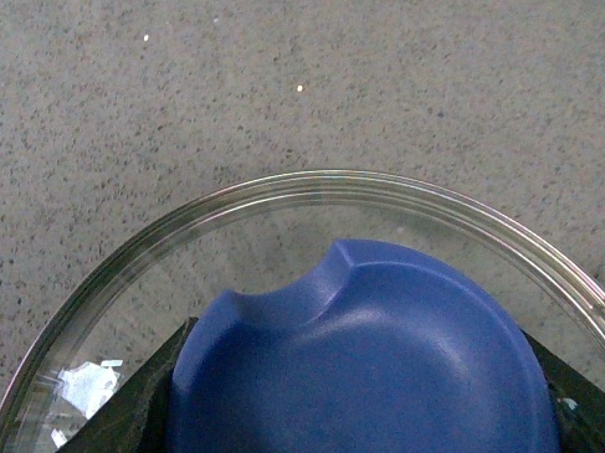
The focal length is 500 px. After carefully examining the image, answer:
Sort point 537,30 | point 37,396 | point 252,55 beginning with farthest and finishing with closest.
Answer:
point 537,30 → point 252,55 → point 37,396

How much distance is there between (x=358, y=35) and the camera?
11.63 inches

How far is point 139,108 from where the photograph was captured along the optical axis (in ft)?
0.820

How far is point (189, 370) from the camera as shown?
7.7cm

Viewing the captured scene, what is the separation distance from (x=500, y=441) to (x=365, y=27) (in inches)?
10.76

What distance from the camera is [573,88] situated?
27.2cm

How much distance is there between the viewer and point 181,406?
0.074 metres

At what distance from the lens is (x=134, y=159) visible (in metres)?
0.228

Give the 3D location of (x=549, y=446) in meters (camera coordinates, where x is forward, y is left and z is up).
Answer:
(0.071, -0.036, -0.032)

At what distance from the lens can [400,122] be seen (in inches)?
9.85

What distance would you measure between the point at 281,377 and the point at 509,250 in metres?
0.090

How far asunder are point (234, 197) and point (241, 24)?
18.4 centimetres

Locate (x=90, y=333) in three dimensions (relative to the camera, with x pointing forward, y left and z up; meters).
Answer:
(0.133, 0.057, -0.029)

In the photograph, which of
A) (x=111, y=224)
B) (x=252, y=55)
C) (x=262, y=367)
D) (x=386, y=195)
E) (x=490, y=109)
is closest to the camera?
(x=262, y=367)

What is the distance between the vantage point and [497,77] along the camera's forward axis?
0.276 m

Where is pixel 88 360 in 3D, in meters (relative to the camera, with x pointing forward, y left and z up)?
(0.133, 0.058, -0.036)

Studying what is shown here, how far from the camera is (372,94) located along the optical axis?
26.2 cm

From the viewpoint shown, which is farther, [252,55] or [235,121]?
[252,55]

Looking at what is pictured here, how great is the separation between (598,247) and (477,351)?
0.526 ft

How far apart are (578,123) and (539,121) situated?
20 mm

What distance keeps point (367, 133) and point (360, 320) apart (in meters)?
0.172

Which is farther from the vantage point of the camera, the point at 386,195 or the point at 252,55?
the point at 252,55

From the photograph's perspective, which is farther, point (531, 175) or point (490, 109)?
point (490, 109)
